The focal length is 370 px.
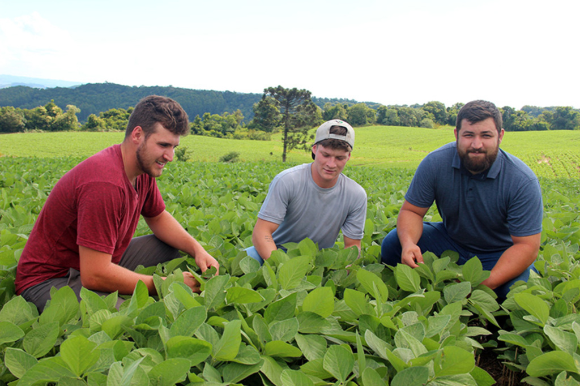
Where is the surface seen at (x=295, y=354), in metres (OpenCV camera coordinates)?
(0.02, 0.51, 1.16)

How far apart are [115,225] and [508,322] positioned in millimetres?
2111

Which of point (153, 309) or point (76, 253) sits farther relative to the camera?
point (76, 253)

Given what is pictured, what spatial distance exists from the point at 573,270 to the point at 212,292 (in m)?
2.01

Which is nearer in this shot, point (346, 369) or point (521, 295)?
point (346, 369)

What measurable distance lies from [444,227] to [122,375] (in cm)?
284

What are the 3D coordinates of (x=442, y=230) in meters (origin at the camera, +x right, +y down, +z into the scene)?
(1.29, 0.32, 3.12)

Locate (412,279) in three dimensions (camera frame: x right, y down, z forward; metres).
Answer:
(0.59, 0.41, 1.76)

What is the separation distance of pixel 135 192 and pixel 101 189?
0.25 m

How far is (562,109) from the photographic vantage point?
73375 mm

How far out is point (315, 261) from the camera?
2051 millimetres

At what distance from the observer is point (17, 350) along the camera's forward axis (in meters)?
1.04

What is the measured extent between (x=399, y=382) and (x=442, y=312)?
1.81ft

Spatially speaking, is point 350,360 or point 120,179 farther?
point 120,179

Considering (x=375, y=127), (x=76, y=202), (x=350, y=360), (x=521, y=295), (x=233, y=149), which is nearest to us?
(x=350, y=360)

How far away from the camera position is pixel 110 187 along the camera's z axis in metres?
1.97

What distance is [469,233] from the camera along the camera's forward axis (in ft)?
9.47

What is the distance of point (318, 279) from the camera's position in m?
1.66

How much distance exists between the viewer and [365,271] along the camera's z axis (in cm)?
160

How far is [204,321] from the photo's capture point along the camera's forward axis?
3.79ft

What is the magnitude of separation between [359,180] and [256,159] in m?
30.3

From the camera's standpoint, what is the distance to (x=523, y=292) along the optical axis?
1493 mm

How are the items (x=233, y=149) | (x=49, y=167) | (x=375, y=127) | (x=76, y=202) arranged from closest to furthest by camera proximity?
1. (x=76, y=202)
2. (x=49, y=167)
3. (x=233, y=149)
4. (x=375, y=127)
